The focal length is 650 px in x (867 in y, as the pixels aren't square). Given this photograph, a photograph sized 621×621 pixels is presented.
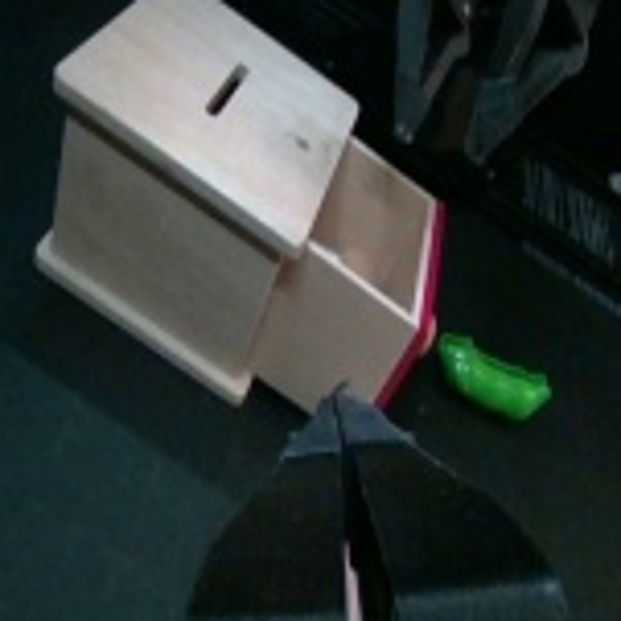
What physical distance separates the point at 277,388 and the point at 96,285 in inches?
4.77

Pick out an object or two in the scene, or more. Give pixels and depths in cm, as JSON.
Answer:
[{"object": "drawer", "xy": [195, 170], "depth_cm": 33.7}]

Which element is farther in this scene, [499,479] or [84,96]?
[499,479]

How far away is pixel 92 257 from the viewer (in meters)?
0.390

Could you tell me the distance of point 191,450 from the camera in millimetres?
368

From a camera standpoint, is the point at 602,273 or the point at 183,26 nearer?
the point at 183,26

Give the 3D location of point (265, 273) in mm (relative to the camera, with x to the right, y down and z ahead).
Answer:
(-25, -15, 359)

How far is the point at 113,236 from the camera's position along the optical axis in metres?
0.379

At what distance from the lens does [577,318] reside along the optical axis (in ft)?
2.059

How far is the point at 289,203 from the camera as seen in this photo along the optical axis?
35.4 centimetres

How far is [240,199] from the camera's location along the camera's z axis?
1.114ft

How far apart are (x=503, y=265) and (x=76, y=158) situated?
41.4 centimetres

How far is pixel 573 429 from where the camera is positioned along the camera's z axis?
20.95 inches

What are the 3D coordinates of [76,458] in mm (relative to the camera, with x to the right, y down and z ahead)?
(-122, 58, 338)

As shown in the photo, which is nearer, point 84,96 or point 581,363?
point 84,96

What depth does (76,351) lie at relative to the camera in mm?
375

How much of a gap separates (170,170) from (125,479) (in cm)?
12.4

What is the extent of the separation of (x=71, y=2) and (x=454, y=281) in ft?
1.254
